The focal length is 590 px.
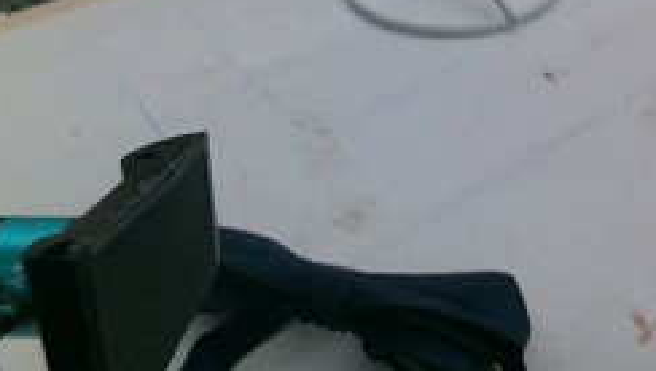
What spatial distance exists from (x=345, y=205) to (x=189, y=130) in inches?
3.68

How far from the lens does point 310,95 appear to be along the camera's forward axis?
11.47 inches

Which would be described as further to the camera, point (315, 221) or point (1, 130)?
point (1, 130)

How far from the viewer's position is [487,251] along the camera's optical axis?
0.21 m

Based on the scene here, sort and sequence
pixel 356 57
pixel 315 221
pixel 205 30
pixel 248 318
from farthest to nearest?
pixel 205 30, pixel 356 57, pixel 315 221, pixel 248 318

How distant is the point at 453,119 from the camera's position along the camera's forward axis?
0.26 metres

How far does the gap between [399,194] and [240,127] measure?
8.8 cm

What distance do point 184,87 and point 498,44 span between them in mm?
168

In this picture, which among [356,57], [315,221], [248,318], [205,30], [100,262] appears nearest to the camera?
[100,262]

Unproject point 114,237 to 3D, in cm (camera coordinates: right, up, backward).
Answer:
(-2.4, -0.6, -7.1)

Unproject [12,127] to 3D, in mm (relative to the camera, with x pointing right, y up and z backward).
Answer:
(-155, 29, -304)

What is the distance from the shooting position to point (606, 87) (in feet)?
0.87

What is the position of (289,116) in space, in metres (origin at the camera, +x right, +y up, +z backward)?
(-0.018, 0.033, -0.281)

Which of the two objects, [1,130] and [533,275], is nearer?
[533,275]

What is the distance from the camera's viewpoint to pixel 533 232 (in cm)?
21.3

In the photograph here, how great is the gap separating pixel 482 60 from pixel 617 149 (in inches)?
3.41

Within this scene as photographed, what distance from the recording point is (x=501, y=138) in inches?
9.89

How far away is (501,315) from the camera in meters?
0.17

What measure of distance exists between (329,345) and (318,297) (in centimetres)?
2.3

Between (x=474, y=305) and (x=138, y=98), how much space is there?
0.21 meters

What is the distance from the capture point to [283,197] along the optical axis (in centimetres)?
24.4

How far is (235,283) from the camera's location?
0.18 metres
